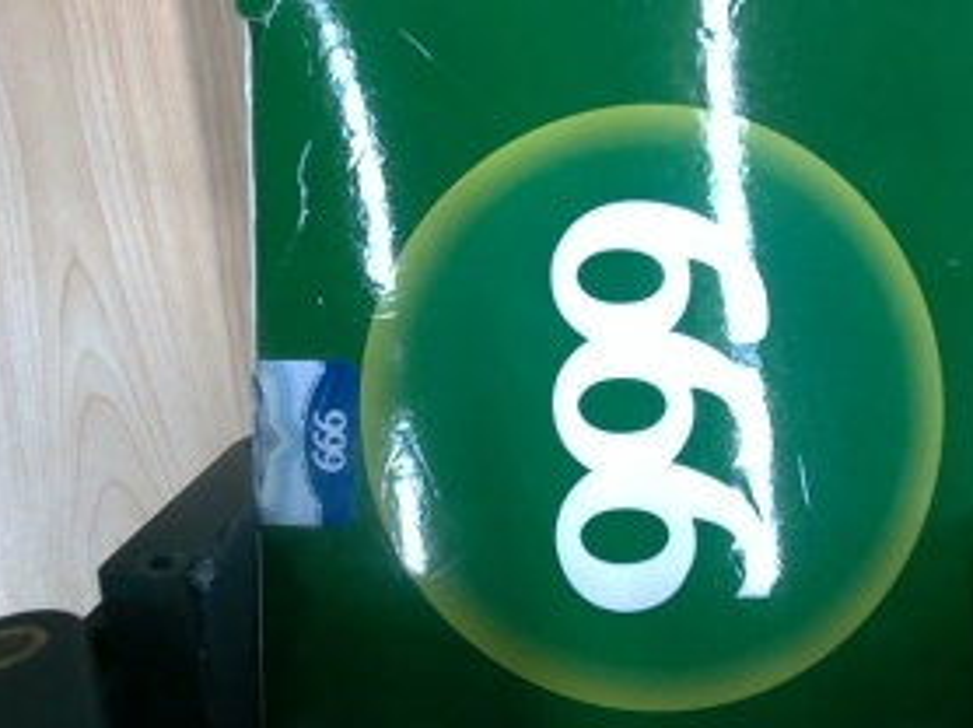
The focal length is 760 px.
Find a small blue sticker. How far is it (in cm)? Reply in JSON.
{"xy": [309, 428], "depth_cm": 7.5}
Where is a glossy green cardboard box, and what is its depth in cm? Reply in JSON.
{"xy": [638, 215], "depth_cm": 7.4}
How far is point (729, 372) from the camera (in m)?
0.075
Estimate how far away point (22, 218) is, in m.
0.252
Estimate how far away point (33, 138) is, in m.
0.253
